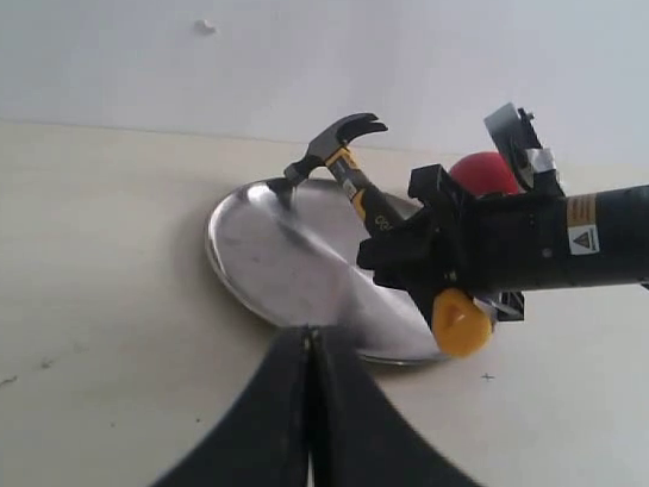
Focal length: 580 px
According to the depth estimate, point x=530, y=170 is 334 mm from the camera.
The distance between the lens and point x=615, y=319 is 541 mm.
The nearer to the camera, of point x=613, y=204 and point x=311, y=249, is point x=613, y=204.
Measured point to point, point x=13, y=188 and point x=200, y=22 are 243 mm apart.
